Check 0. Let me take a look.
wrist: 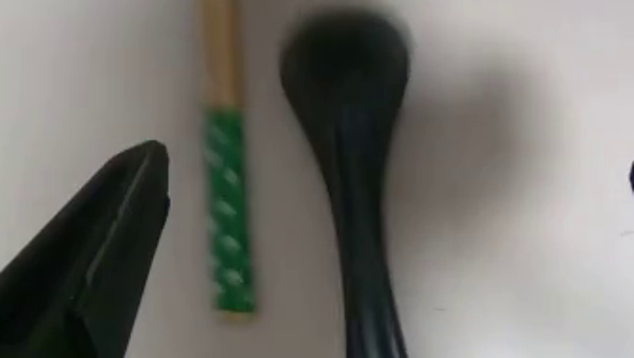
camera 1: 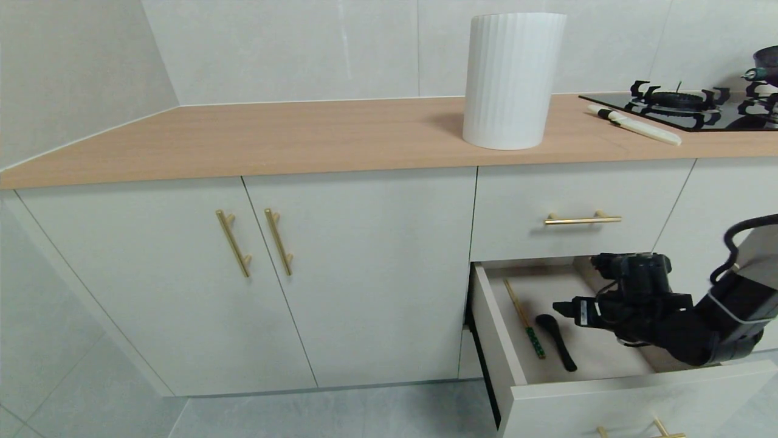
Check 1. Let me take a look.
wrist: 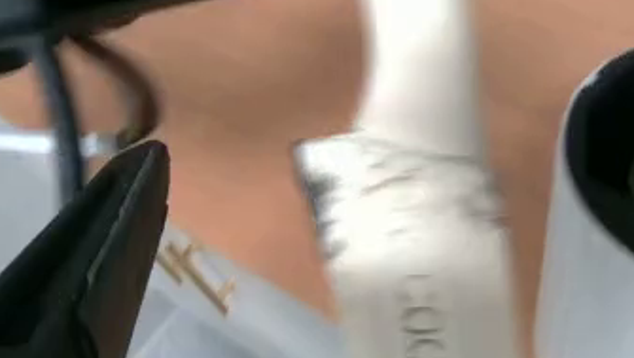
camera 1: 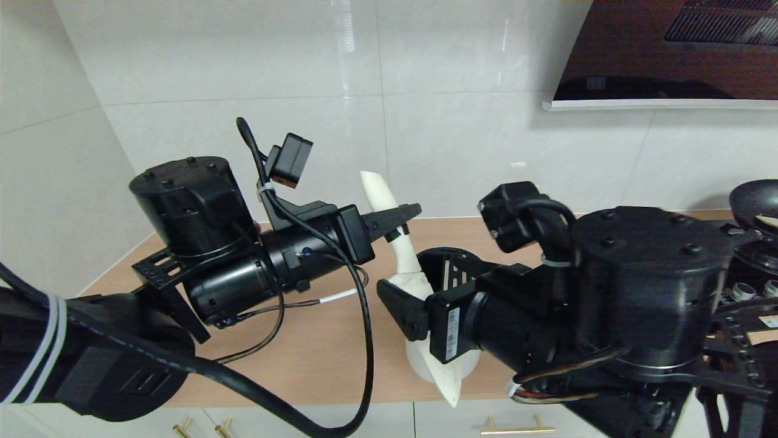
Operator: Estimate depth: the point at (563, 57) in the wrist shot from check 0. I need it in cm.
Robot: 21.8 cm
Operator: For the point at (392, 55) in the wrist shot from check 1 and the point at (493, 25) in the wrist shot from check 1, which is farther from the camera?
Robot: The point at (493, 25) in the wrist shot from check 1
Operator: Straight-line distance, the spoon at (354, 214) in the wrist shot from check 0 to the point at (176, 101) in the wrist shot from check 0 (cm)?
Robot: 8.3 cm
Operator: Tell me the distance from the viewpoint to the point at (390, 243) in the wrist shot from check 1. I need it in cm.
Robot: 16.6 cm
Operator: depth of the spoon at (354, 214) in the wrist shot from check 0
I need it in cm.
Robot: 21.3 cm
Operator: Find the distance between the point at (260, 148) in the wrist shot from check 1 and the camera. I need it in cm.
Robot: 62.1 cm
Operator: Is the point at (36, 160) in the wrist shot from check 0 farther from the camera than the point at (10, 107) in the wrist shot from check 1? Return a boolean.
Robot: False
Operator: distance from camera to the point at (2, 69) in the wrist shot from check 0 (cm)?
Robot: 24.6 cm
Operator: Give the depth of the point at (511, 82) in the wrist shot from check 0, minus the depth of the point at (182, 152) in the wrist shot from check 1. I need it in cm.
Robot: -42.8 cm
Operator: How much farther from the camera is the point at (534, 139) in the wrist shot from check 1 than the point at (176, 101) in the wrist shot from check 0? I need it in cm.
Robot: 29.4 cm
